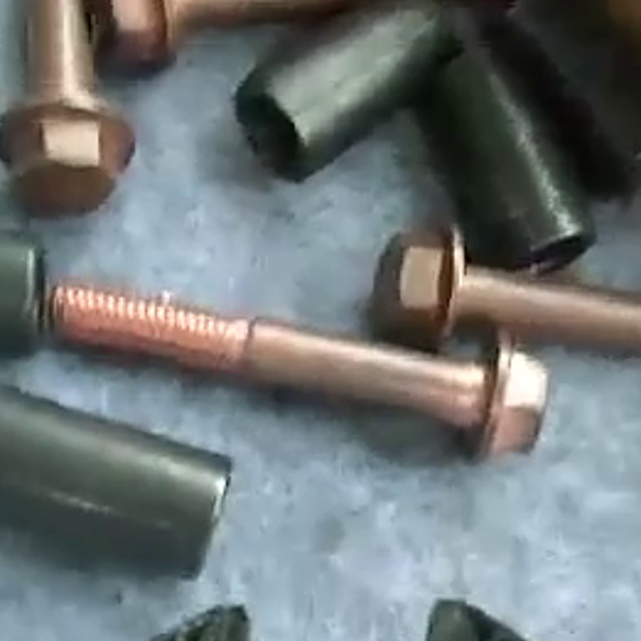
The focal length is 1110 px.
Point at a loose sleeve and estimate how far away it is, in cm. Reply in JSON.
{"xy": [89, 482], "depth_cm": 14.5}
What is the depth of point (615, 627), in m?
0.17
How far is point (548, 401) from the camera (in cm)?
17.9
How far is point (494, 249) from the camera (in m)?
0.18
